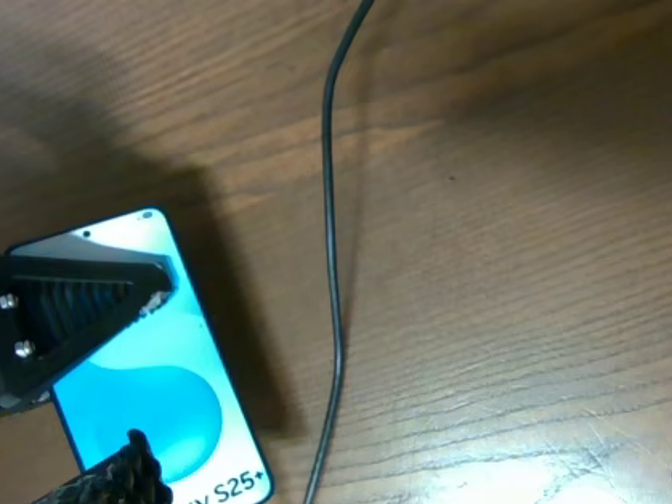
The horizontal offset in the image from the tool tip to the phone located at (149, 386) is 122 millimetres left.
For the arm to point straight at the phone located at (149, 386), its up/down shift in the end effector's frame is 74 millimetres down.
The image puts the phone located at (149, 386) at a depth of 246 millimetres.
